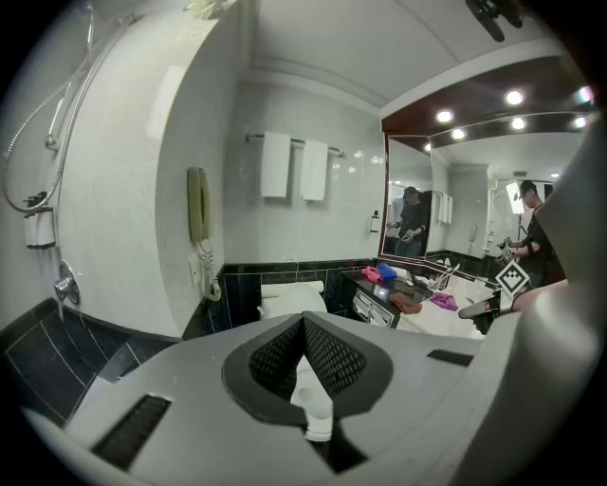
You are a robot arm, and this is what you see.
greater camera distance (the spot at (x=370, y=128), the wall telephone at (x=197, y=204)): spot at (x=370, y=128)
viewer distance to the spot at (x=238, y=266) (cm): 82
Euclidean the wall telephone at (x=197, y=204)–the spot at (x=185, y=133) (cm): 20
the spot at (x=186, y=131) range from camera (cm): 25
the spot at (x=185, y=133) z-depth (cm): 25
